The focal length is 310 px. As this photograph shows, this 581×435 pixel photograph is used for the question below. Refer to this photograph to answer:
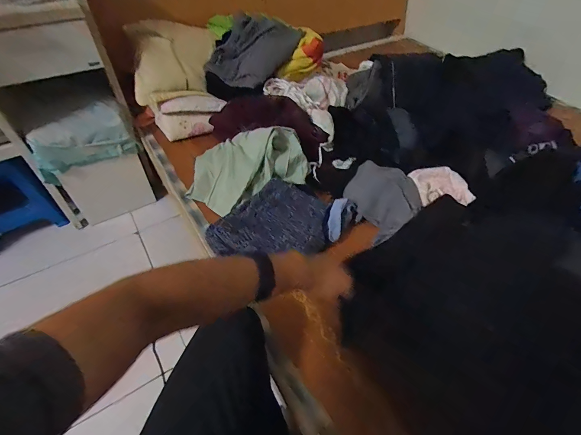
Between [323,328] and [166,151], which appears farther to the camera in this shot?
[166,151]

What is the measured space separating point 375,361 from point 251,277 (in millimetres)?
402

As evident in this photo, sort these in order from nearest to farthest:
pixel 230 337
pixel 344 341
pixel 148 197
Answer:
1. pixel 230 337
2. pixel 344 341
3. pixel 148 197

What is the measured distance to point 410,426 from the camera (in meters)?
0.582

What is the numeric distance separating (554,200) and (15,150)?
1.607 metres

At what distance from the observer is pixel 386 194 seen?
0.970 m

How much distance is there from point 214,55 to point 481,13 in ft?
4.695

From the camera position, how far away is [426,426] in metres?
0.574

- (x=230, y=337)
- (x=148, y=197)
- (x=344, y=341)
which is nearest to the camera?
(x=230, y=337)

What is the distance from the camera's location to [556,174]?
0.840 meters

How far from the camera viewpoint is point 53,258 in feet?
3.824

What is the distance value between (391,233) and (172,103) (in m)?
0.861

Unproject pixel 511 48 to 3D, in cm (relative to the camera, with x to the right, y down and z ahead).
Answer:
(114.5, -87.4, 159.2)

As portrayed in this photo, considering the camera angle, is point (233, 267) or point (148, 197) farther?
point (148, 197)

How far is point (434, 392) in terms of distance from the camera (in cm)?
59.7

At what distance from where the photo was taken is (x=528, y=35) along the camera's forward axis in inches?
61.23

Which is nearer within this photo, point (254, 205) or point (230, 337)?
point (230, 337)

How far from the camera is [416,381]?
0.618m

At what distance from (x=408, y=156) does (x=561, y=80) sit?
1.190 m

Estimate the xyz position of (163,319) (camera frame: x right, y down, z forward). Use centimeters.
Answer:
(-13.5, 10.9, 32.8)

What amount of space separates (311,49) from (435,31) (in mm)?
1151

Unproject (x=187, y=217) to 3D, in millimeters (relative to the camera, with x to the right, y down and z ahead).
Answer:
(-309, -1, 926)

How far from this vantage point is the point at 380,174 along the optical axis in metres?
0.996
